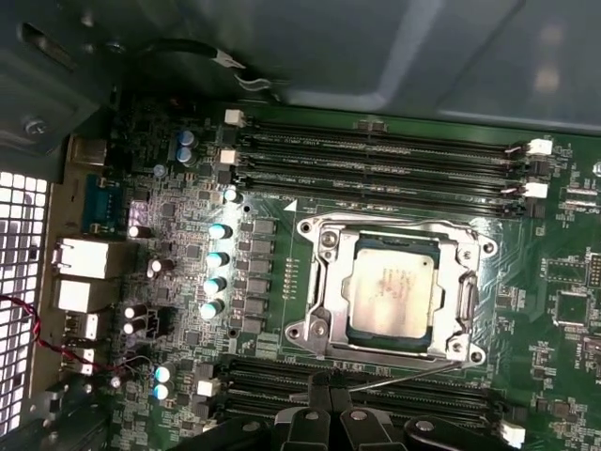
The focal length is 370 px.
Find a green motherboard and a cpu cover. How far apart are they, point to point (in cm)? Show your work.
Green motherboard: at (563, 395), depth ≈ 18.7 cm
Cpu cover: at (324, 304), depth ≈ 18.9 cm
Gap in the image plane ≈ 13.0 cm
Depth gap = 18.9 - 18.7 = 0.2 cm
Straight-line distance = sqrt(gap in the image plane^2 + depth gap^2) = sqrt(13.0^2 + 0.2^2) = 13.0 cm
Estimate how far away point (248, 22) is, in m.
0.131
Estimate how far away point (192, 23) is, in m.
0.135
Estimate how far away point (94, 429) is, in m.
0.191
